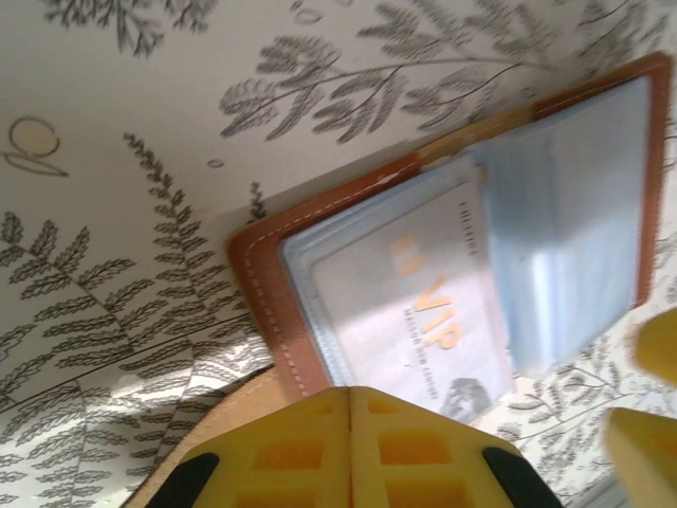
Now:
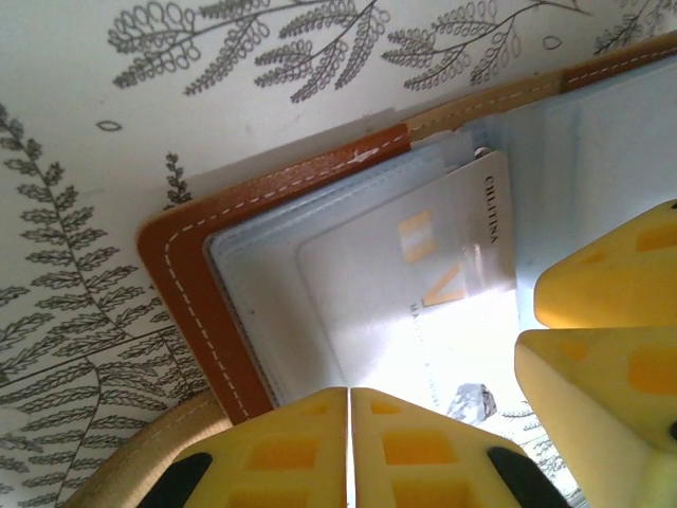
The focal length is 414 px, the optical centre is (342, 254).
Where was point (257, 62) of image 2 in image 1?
[314, 117]
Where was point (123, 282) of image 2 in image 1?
[216, 277]
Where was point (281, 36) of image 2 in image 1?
[332, 97]
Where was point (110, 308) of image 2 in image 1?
[206, 297]
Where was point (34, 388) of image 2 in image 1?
[150, 359]
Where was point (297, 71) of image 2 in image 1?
[342, 121]
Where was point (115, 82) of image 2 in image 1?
[221, 134]
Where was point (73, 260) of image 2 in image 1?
[184, 260]
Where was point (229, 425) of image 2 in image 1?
[286, 397]
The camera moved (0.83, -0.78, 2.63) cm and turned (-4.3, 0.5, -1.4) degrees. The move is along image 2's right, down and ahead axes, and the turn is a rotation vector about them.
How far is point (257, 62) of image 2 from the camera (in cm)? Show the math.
In image 1: (314, 117)
Lens distortion: small
Corrected for the turn = (314, 117) rotated by (4.3, -0.5, 1.4) degrees = (313, 81)
Shift in x = 313 - 257 = 56 px
Pixels from centre = 313 - 342 = -29 px
Depth = (focal length * move right - pixels from centre * move ahead) / shift = (414 * 0.83 - (-29) * 2.63) / 56 = (343.62 - (-76.27)) / 56 = 419.89 / 56 = 7.5 cm
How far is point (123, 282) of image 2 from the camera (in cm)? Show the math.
In image 1: (216, 277)
Lens distortion: small
Corrected for the turn = (216, 277) rotated by (4.3, -0.5, 1.4) degrees = (212, 243)
Shift in x = 212 - 123 = 89 px
Pixels from centre = 212 - 342 = -130 px
Depth = (focal length * move right - pixels from centre * move ahead) / shift = (414 * 0.83 - (-130) * 2.63) / 89 = (343.62 - (-341.9)) / 89 = 685.52 / 89 = 7.7 cm
